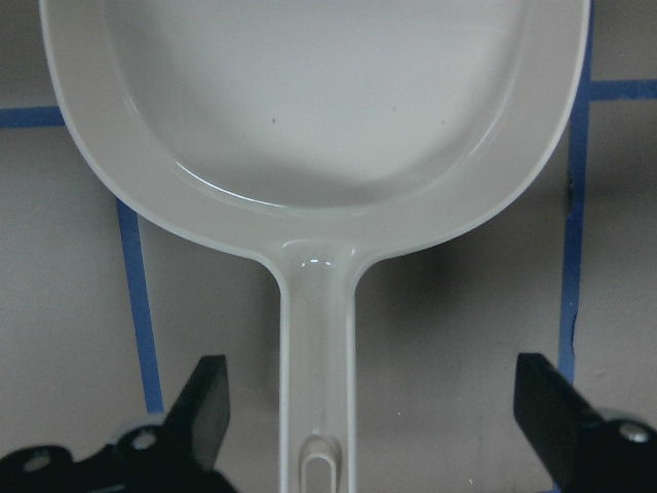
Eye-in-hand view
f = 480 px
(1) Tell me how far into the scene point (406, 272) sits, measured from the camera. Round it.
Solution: 10 inches
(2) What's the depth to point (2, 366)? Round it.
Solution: 10 inches
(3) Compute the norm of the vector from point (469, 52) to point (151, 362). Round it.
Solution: 9 inches
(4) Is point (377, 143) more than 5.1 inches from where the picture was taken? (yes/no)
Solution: yes
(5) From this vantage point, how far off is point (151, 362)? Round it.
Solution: 10 inches
